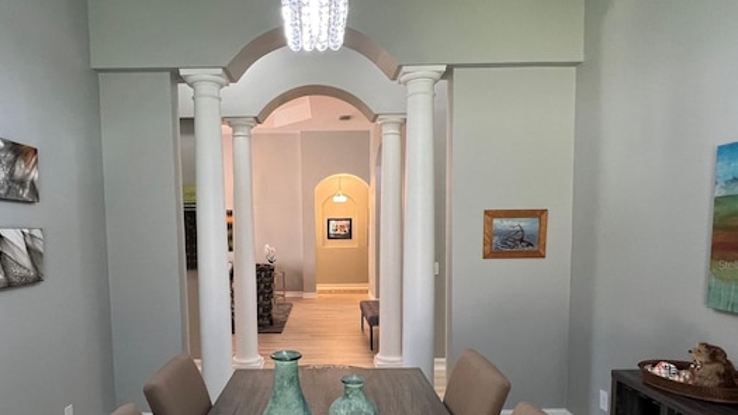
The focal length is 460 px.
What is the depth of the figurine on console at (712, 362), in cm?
163.2
